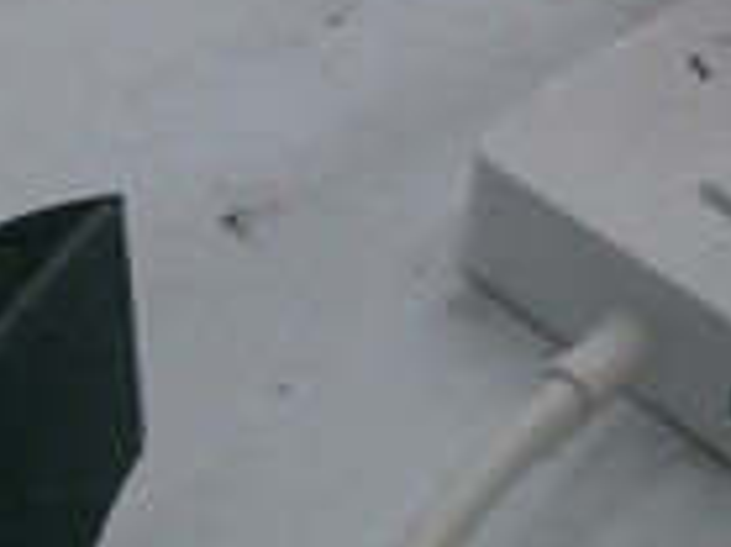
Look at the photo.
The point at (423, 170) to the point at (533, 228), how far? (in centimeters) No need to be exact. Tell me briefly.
The distance of the point at (423, 170) from the point at (533, 228) is about 5 centimeters.
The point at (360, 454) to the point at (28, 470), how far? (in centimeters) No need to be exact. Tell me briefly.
The distance of the point at (360, 454) from the point at (28, 470) is about 11 centimeters.
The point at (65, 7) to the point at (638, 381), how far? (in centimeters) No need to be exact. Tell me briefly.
The distance of the point at (65, 7) from the point at (638, 381) is about 17 centimeters.
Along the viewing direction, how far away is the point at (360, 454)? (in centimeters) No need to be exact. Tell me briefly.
Looking through the camera, the point at (360, 454) is about 19 centimeters away.
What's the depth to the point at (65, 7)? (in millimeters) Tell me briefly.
From the lens, the point at (65, 7) is about 284 millimeters away.
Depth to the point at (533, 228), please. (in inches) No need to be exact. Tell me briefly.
The camera sees the point at (533, 228) at a depth of 8 inches.
